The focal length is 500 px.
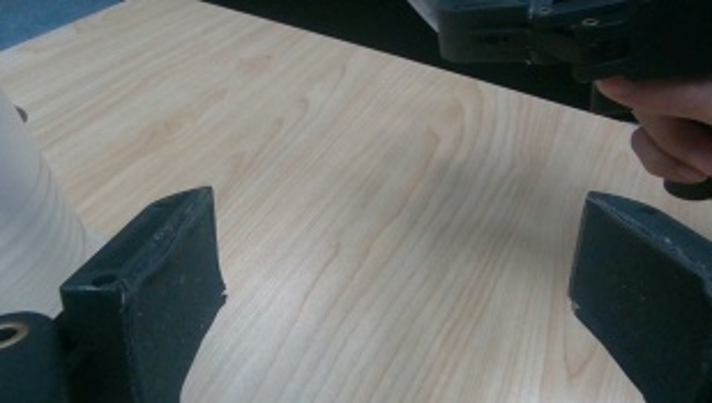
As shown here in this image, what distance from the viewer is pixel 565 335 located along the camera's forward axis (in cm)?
24.0

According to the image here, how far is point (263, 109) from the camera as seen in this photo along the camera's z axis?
0.369 m

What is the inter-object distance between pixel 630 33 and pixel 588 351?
14.4 cm

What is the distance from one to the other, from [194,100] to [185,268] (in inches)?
12.45

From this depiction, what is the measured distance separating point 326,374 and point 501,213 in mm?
148

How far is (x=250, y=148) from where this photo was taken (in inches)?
13.13

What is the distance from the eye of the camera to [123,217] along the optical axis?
280 millimetres

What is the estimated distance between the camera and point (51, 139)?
328 mm

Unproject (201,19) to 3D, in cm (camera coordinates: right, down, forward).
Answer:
(-14.8, -17.5, 47.8)

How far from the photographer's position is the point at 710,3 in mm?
163

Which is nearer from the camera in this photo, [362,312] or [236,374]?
[236,374]

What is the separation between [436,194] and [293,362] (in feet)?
0.464

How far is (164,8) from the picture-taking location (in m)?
0.493

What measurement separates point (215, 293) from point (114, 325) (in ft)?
0.114

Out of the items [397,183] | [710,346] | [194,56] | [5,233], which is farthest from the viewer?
[194,56]

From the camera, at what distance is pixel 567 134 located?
37.1 centimetres

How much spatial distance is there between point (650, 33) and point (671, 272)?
128 millimetres

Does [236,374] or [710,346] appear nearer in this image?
[710,346]

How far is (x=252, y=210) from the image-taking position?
29.0 cm

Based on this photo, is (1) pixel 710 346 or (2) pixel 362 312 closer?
(1) pixel 710 346

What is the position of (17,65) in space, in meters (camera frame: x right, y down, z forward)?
(-0.271, -0.109, 0.394)

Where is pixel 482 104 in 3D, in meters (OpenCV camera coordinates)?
(0.099, -0.076, 0.395)

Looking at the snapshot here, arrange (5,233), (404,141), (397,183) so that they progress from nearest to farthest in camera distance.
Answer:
(5,233) → (397,183) → (404,141)
